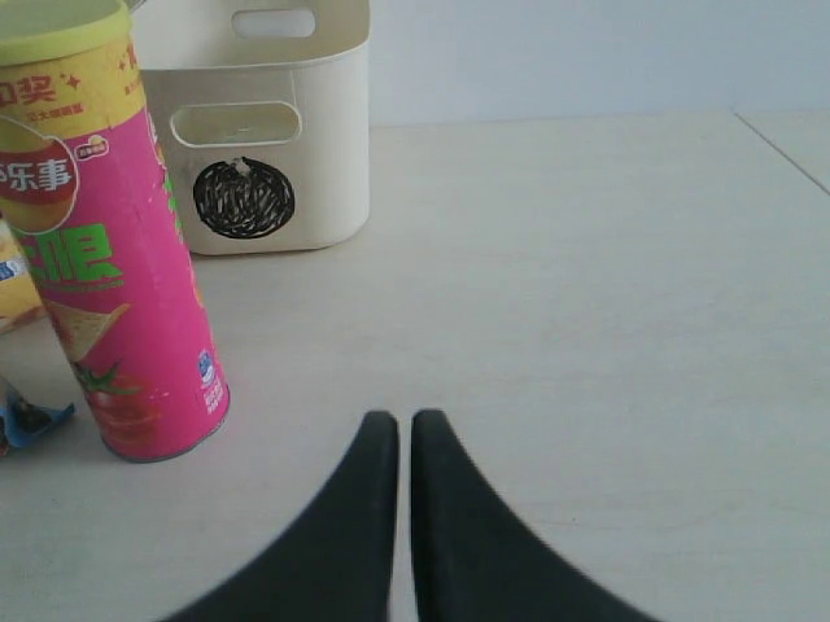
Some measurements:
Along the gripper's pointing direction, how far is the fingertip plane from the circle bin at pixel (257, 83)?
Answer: approx. 29.8 centimeters
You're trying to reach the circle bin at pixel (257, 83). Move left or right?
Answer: left
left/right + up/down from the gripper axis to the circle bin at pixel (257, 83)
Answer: 8.8 centimeters to the left, 5.0 centimeters up
